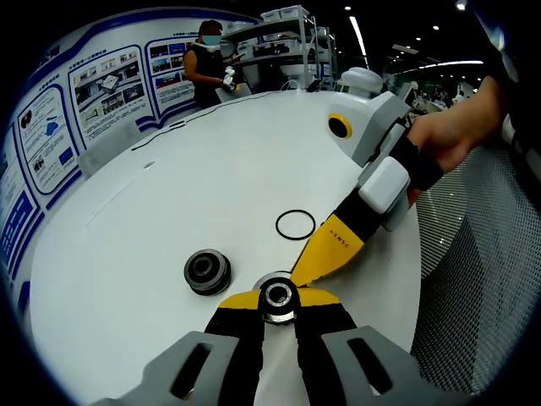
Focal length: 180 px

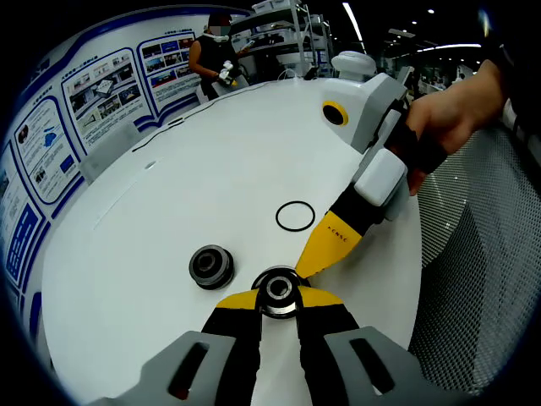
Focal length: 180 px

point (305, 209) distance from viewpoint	0.205 meters
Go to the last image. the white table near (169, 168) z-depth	0.359 meters
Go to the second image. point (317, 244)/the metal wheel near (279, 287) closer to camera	Point (317, 244)
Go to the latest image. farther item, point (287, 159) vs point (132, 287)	Point (287, 159)
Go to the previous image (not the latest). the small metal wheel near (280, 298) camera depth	0.125 meters
